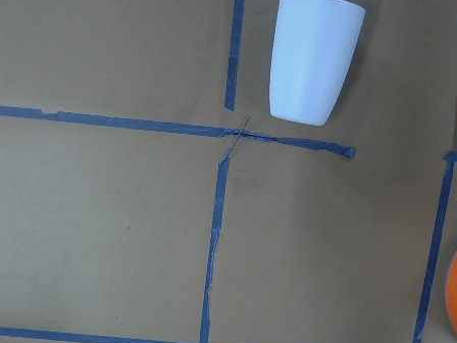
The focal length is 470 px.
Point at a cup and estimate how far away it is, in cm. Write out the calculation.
Position in the image: (314, 57)
Edge pixels: (272, 51), (350, 67)
Apparent size = sqrt((350 - 272)**2 + (67 - 51)**2) = 80 px
Real size ~ 7.2 cm
Distance = focal length * real size / apparent size = 470 * 7.2 / 80 = 42.3 cm
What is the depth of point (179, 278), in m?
0.513
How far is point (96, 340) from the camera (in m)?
0.522
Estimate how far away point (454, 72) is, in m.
0.483
